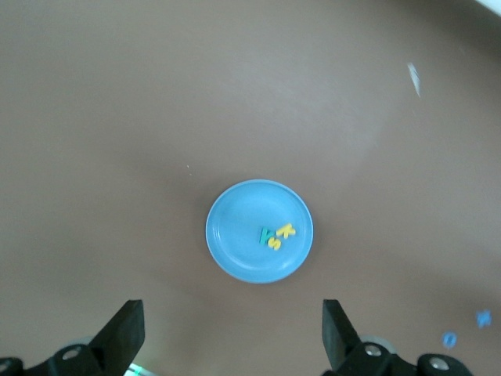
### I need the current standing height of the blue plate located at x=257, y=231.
2.1 centimeters.

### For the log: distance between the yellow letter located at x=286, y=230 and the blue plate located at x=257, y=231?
5.5 centimeters.

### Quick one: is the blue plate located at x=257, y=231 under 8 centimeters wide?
Nope.

